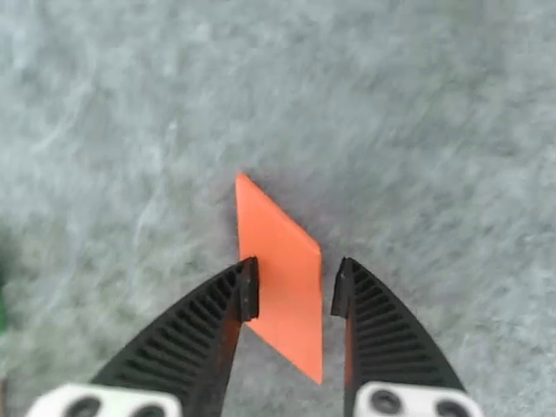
[request] Find the depth of the orange parallelogram at (276, 244). Report lengths in m. Tell me briefly.
[reply] I'd estimate 0.120 m.
[request] I'm trying to figure out if the point at (323, 375) or the point at (387, 347) is closer to the camera. Which? Tell me briefly.
[reply] That would be the point at (387, 347).
[request] How long would a straight line from the orange parallelogram at (276, 244) to the point at (175, 348) be? Report lengths in m. Tell me briefly.
[reply] The distance is about 0.044 m.
[request] From this vantage point, how far off is the point at (175, 348)? Report lengths in m. Tell me briefly.
[reply] Depth: 0.089 m.
[request] camera to the point at (166, 364) longer than camera to the point at (310, 225)? (Y/N)
[reply] N
[request] Tell me the distance from the camera to the point at (526, 102). Report lengths in m. Tell me briefly.
[reply] Looks like 0.128 m.
[request] Report the depth value at the point at (512, 238). Report lengths in m. Tell me briefly.
[reply] Estimated at 0.139 m.
